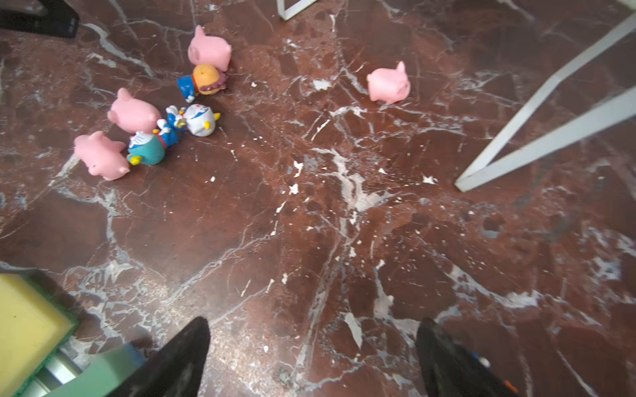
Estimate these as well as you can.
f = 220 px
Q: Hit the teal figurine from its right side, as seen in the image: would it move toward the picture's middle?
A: no
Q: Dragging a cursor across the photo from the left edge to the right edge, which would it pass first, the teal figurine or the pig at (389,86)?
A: the teal figurine
